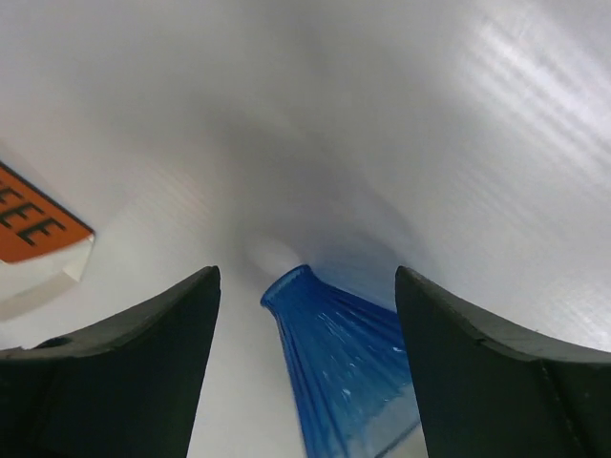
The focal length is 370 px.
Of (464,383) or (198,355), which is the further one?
(198,355)

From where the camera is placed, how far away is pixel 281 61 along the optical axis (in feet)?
0.513

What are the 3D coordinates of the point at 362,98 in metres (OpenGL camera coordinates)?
(0.022, 0.055, -0.153)

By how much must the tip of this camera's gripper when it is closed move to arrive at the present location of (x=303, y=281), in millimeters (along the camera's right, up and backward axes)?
(-2, -9, -46)

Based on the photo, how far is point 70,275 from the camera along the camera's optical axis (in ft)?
0.816

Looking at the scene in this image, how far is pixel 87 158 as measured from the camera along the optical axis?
0.691 feet

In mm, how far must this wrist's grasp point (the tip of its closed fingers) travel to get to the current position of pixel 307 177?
50

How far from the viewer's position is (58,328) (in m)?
0.298

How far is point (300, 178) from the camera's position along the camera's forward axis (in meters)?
0.178

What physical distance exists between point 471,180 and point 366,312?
0.276ft

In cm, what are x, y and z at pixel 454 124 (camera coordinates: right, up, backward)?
(5.8, 4.3, -14.8)

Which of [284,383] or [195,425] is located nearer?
[284,383]

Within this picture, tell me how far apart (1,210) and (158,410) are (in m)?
0.190

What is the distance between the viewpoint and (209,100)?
174mm

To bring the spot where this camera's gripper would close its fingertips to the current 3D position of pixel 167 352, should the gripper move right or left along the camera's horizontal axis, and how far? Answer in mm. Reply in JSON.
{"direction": "left", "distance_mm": 35}

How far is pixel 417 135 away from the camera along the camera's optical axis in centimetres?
15.4

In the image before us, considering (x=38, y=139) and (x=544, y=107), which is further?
(x=38, y=139)

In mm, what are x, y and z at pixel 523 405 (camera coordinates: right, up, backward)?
(35, -29, -61)

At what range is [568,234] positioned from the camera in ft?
0.505

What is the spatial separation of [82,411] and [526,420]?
0.074 metres

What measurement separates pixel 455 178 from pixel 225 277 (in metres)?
0.136

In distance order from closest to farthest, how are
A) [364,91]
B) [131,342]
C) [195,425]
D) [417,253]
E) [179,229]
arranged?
[131,342], [364,91], [417,253], [179,229], [195,425]

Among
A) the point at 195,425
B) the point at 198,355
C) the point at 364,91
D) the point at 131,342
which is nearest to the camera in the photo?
the point at 131,342

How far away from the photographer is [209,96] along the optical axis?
0.566 ft

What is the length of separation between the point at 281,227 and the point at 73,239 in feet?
0.435

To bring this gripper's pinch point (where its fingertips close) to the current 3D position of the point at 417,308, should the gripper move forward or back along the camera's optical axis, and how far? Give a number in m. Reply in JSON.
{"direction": "back", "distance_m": 0.030}

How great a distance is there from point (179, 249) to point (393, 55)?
0.510 ft
